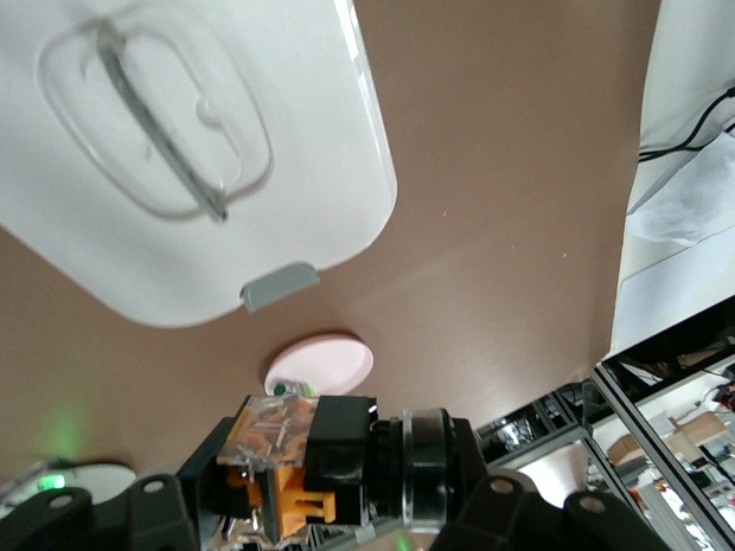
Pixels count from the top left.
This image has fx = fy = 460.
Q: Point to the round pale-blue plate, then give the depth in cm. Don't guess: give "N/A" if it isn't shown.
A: N/A
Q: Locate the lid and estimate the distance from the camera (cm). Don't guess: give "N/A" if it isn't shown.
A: (296, 132), 28.7 centimetres
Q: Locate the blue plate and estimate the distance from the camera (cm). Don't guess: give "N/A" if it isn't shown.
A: N/A
